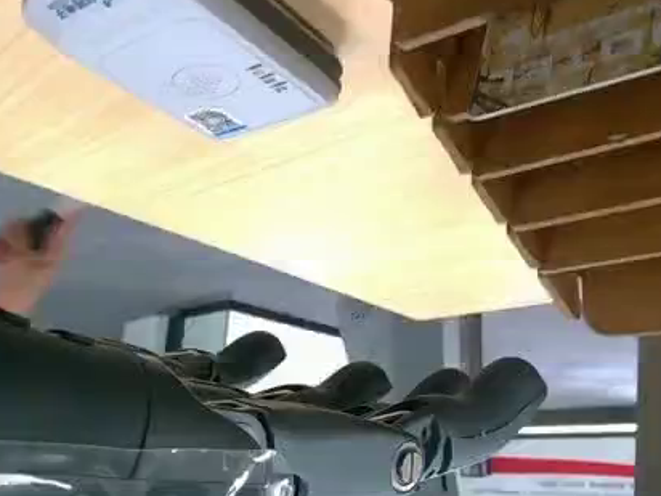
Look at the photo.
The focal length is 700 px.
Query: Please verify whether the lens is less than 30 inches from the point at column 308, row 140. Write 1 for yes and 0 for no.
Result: 1
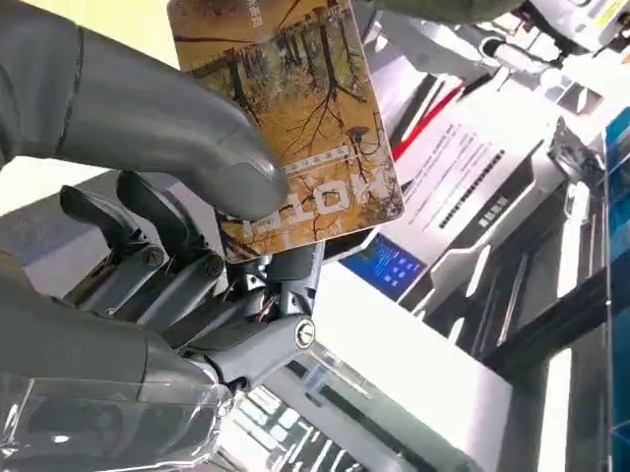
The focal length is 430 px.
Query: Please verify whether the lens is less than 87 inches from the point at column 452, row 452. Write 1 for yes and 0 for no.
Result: 0
